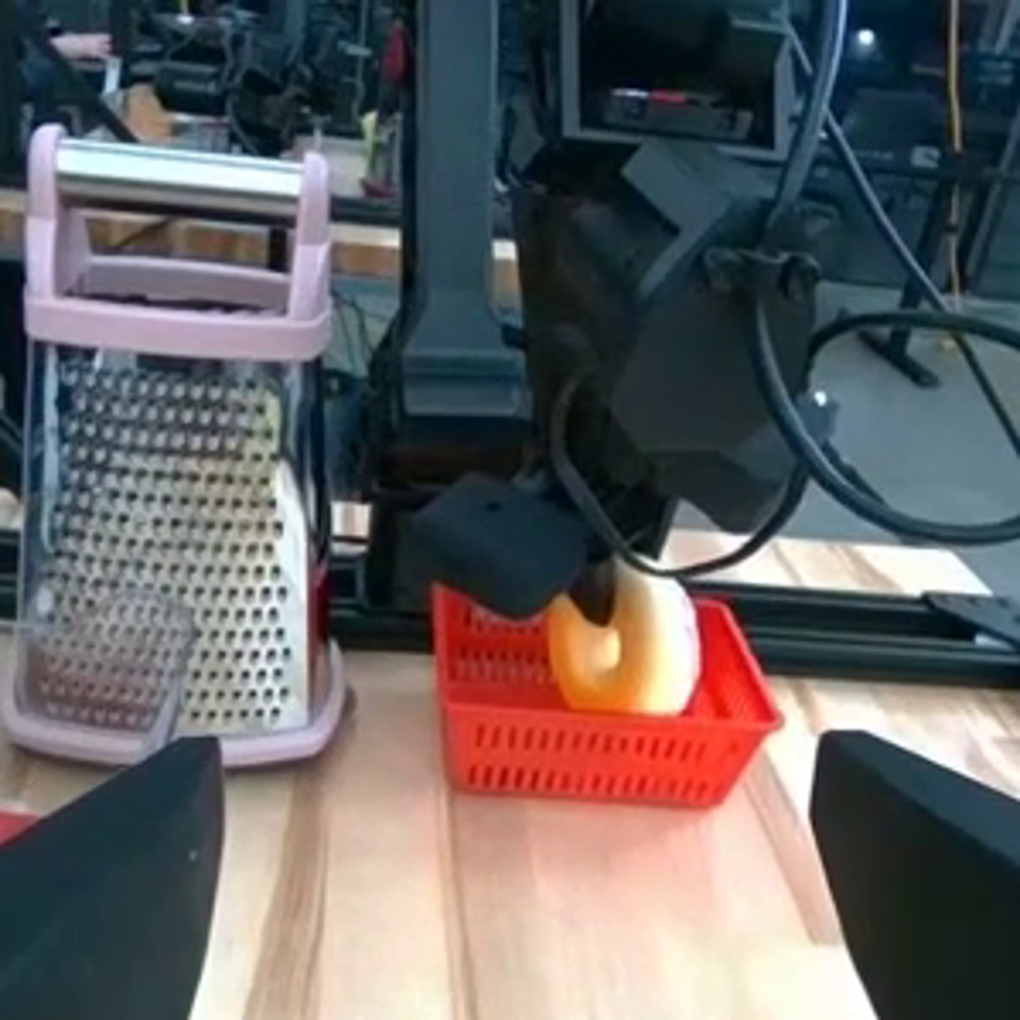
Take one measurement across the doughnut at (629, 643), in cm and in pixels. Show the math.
Physical span ≈ 6.9 cm
Edges: (547, 639), (701, 639)
Span in pixels = 701 - 547 = 154 px
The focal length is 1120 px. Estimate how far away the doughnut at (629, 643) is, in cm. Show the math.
Distance from the camera = focal length * physical span / span in pixels = 1120 * 6.9 / 154 = 50.2 cm
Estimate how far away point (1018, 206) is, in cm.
476.3
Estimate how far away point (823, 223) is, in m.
0.305
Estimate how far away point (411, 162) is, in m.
0.526
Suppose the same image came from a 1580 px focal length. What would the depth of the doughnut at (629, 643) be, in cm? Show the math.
Distance from the camera = focal length * physical span / span in pixels = 1580 * 6.9 / 154 = 70.8 cm
